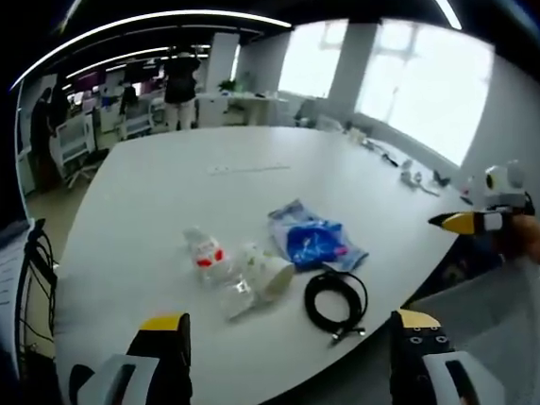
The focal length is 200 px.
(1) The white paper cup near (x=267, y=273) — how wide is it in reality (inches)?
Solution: approximately 2.3in
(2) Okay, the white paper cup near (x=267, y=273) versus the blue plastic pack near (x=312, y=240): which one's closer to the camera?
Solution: the white paper cup
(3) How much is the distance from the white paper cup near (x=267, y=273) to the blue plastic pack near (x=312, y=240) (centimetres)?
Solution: approximately 14.2cm
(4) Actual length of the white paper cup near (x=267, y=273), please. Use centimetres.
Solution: approximately 8.7cm
